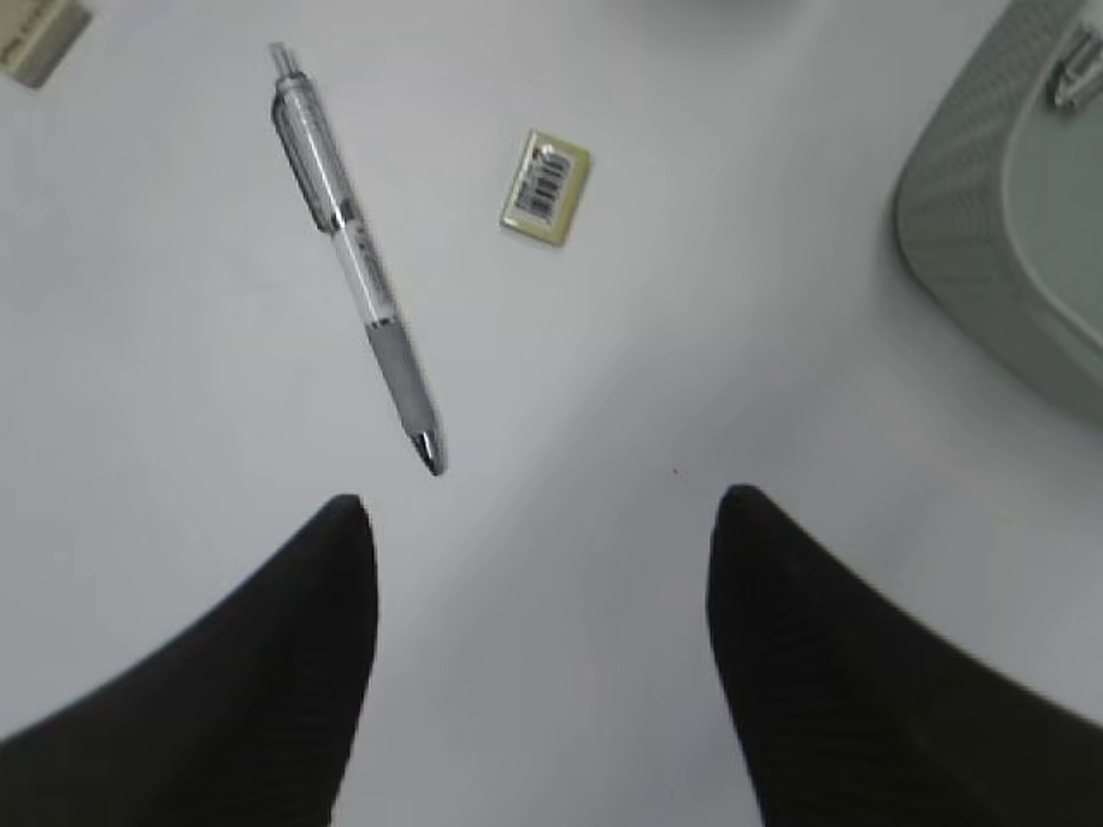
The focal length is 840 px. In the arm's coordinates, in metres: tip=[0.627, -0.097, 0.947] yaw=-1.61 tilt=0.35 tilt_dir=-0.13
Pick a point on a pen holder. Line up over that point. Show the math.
Pen holder: at (1002, 188)
Going straight down, the gripper lands at: (521, 420)
Offset right in the image ≈ 0.119 m
Offset up in the image ≈ 0.066 m
Image right, in the arm's axes = (cos(yaw), sin(yaw)) = (cos(-1.61), sin(-1.61)) = (-0.039, -0.999)
Image up, in the arm's axes = (-sin(yaw), cos(yaw)) = (0.999, -0.039)
Move = offset right × image right + offset up × image up = 0.119 × (-0.039, -0.999) + 0.066 × (0.999, -0.039) = (0.061, -0.121) m
New position = tip + move = (0.627, -0.097) + (0.061, -0.121) = (0.688, -0.218) m
Length of the move = √(0.061² + (-0.121)²) = 0.136 m
Lined up already (within 0.02 m)? 0.136 ≥ 0.02, so no
